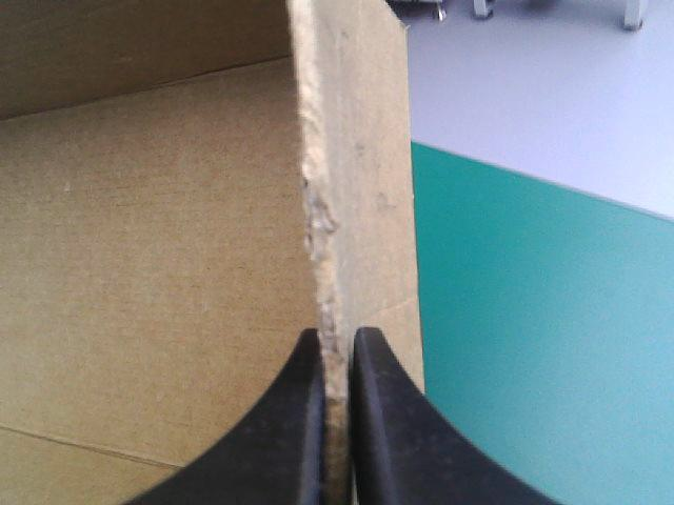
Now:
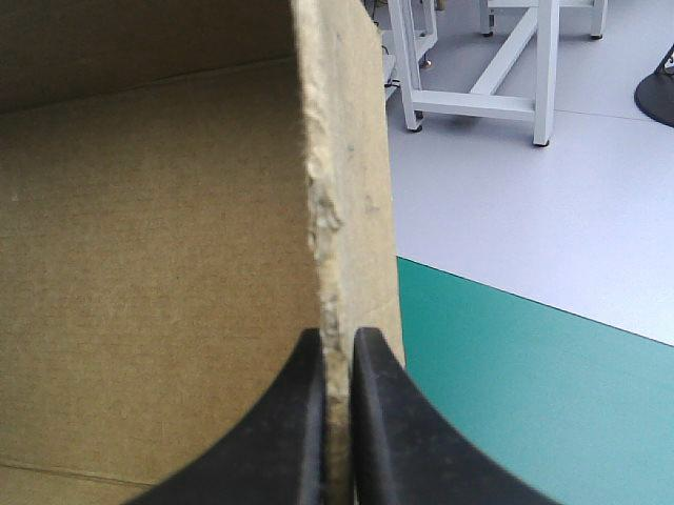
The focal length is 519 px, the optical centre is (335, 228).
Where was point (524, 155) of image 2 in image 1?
[613, 39]
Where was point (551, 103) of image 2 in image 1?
out of view
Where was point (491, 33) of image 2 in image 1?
out of view
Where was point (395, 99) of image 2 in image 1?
out of view
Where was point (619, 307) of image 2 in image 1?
out of view
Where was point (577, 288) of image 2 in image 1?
[665, 191]
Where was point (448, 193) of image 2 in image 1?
[520, 87]
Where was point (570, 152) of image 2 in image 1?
[667, 33]
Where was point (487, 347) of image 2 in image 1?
[553, 259]
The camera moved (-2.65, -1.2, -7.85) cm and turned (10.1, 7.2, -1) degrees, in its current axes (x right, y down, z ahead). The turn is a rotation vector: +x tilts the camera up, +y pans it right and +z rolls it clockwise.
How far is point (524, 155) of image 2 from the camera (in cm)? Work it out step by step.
Match in image 1: (613, 39)
Lens distortion: small
With the camera's turn undone = (613, 39) rotated by (-10.1, -7.2, 1) degrees = (526, 149)
Disparity in y = 149 − 155 = -6 px, too small to triangulate
Depth by eye ≈ 230.5 cm
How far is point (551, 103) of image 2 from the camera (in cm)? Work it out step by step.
Match in image 1: out of view, so can't triangulate
Depth by eye ≈ 225.1 cm
